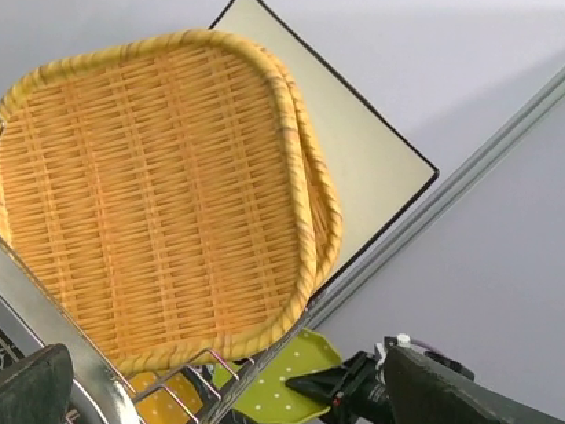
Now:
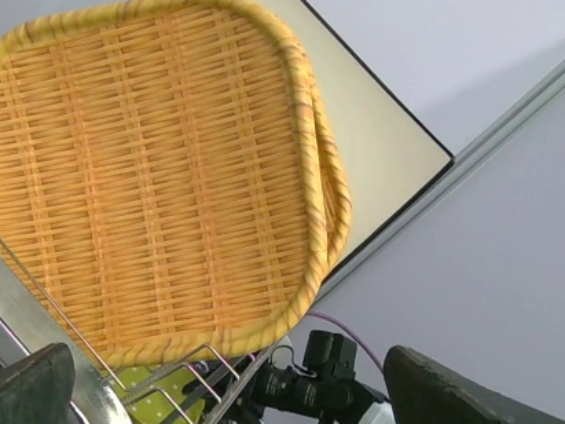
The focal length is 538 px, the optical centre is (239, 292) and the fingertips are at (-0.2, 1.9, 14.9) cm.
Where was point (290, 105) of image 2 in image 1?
[278, 129]
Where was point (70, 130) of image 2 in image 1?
[81, 159]
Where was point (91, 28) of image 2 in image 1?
[98, 68]
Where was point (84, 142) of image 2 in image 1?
[94, 170]
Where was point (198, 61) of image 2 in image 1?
[194, 93]
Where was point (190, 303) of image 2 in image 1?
[193, 312]
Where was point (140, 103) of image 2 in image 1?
[143, 133]
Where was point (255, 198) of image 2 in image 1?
[249, 215]
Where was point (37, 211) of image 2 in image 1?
[53, 233]
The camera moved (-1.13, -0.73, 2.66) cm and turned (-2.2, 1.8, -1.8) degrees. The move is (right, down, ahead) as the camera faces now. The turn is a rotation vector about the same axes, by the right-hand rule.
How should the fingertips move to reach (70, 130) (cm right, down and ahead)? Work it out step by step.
In image 1: (81, 159)
Lens distortion: small
Without the rotation = (81, 159) rotated by (2.2, -1.8, 1.8) degrees = (65, 130)
Shift in x = 65 - 70 = -5 px, too small to triangulate
Depth by eye ~ 31.0 cm
Right of the camera = (x - centre x) * depth / focal length = (70 - 239) * 31.0 / 538 = -9.7 cm
Down from the camera = (y - centre y) * depth / focal length = (130 - 292) * 31.0 / 538 = -9.3 cm
From the fingertips = (right, down, depth) - fingertips = (-9.7, -9.3, 31.0) - (-0.2, 1.9, 14.9) = (-9.5, -11.2, 16.1) cm
Would the fingertips close on that exact spot? no
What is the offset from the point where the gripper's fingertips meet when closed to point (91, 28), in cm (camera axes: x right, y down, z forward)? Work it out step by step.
In image 1: (98, 68)
Lens distortion: small
Without the rotation = (98, 68) rotated by (2.2, -1.8, 1.8) degrees = (85, 37)
Shift in y = 37 - 28 = 9 px, too small to triangulate
Depth by eye ~ 29.5 cm
Right of the camera ~ -8.2 cm
Down from the camera ~ -14.7 cm
From the fingertips = (right, down, depth) - fingertips = (-8.2, -14.7, 29.5) - (-0.2, 1.9, 14.9) = (-8.0, -16.6, 14.6) cm
Would the fingertips close on that exact spot? no
